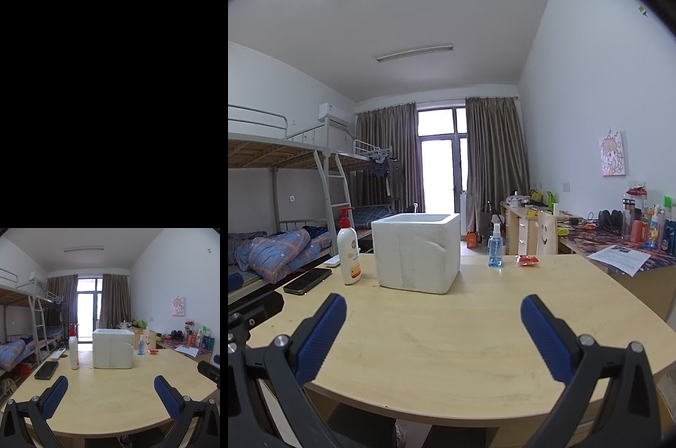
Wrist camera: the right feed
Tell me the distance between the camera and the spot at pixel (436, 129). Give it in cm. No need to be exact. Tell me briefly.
Somewhere near 389 centimetres.
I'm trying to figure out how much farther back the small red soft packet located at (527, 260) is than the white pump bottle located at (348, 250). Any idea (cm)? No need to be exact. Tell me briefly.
Estimated 12 centimetres.
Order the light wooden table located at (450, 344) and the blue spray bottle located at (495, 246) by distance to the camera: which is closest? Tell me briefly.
Should be the light wooden table.
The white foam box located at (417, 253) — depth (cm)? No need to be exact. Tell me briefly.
Somewhere near 44 centimetres.
